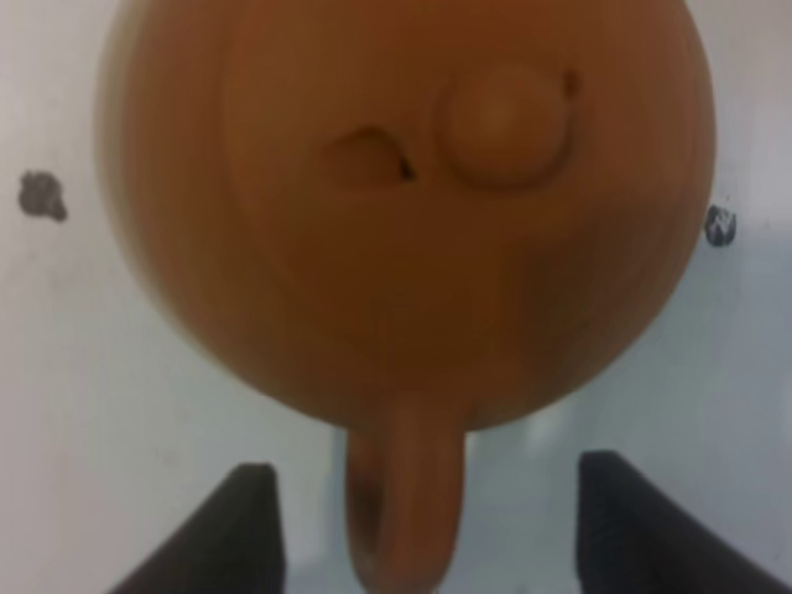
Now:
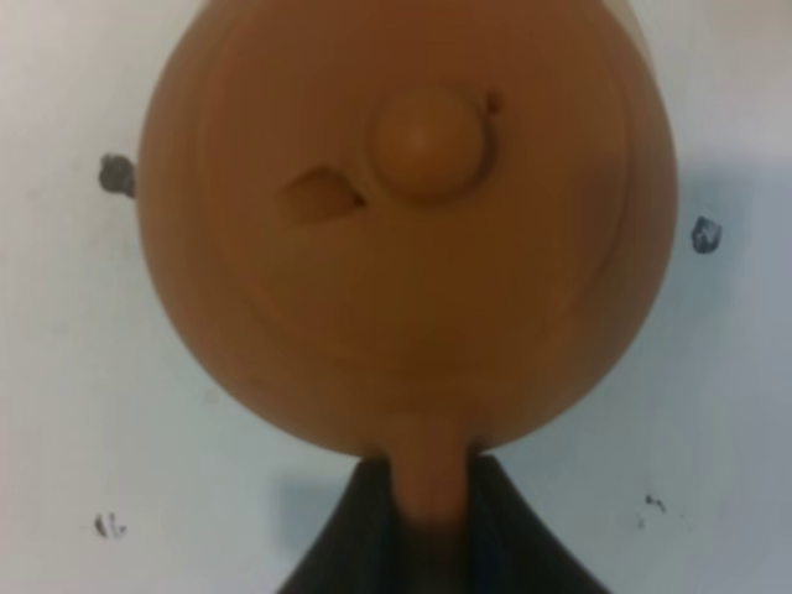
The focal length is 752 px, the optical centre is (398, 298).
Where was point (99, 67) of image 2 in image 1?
[15, 70]
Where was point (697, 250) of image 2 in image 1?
[711, 243]
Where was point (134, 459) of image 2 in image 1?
[75, 538]
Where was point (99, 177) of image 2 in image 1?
[19, 198]
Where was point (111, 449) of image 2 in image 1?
[48, 527]
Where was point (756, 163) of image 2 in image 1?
[765, 143]
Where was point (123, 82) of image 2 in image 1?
[43, 86]
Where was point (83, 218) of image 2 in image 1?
[2, 248]
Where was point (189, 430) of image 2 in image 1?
[141, 496]
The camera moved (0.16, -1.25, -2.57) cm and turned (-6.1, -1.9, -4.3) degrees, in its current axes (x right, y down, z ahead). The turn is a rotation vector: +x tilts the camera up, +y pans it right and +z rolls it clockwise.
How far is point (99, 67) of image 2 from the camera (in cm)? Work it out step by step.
Same point in image 1: (15, 70)
Lens distortion: small
Corrected for the turn = (15, 70) rotated by (6.1, 1.9, 4.3) degrees = (53, -44)
Parallax in y = -44 - 67 = -111 px
Pixels from centre = -44 - 298 = -342 px
Depth = (focal length * move down - pixels from centre * move ahead) / parallax = (752 * (-1.25) - (-342) * (-2.57)) / (-111) = (-940 - 878.94) / (-111) = -1818.94 / (-111) = 16.4 cm
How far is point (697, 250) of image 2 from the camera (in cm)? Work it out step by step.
Same point in image 1: (711, 243)
Lens distortion: small
Corrected for the turn = (711, 243) rotated by (6.1, 1.9, 4.3) degrees = (751, 186)
Parallax in y = 186 - 250 = -64 px
Pixels from centre = 186 - 298 = -112 px
Depth = (focal length * move down - pixels from centre * move ahead) / parallax = (752 * (-1.25) - (-112) * (-2.57)) / (-64) = (-940 - 287.84) / (-64) = -1227.84 / (-64) = 19.2 cm
